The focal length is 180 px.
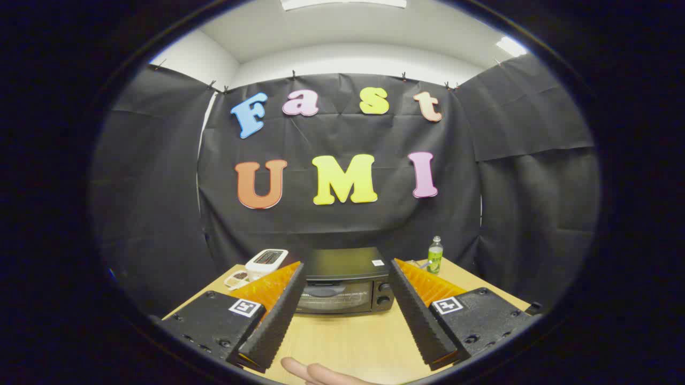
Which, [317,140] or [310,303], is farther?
[317,140]

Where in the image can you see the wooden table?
(347,337)

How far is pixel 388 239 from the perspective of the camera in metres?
0.922

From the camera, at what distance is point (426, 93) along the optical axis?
1044 millimetres

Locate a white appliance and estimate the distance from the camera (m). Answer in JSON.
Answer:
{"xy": [266, 262], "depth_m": 0.535}

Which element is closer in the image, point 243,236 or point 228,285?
point 228,285

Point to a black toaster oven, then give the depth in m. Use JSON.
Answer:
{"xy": [342, 280], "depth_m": 0.378}

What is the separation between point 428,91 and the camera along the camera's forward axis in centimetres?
105.0

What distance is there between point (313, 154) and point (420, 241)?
85.4 cm

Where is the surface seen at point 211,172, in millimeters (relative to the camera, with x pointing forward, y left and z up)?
(858, 864, 194)

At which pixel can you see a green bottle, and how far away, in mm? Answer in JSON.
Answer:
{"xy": [435, 255], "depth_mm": 584}

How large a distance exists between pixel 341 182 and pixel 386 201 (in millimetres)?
275

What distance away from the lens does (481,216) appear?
0.905 meters

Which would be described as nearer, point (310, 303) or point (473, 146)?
point (310, 303)

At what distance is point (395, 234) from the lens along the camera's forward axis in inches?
36.54

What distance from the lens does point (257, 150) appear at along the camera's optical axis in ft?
3.111

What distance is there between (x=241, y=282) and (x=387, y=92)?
1.593 m

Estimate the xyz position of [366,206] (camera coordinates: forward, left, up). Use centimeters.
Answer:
(94.6, -10.8, -4.4)

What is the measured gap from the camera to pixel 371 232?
0.916 metres

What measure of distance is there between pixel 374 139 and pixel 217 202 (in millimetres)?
1065

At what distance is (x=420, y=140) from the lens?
1007 mm
